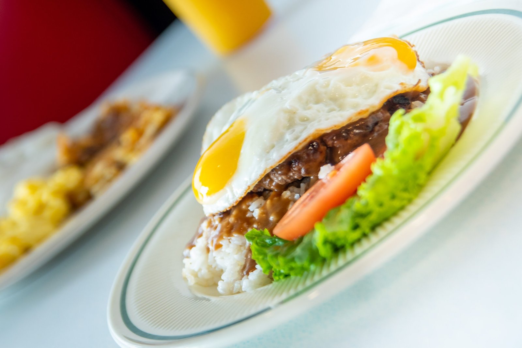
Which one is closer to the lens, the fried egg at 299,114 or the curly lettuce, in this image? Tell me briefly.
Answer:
Looks like the curly lettuce.
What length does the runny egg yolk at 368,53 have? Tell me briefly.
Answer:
Looks like 0.052 meters.
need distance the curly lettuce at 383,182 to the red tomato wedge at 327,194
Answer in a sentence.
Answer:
My estimate is 0.035 meters.
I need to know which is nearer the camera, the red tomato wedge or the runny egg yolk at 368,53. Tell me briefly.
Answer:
Looks like the red tomato wedge.
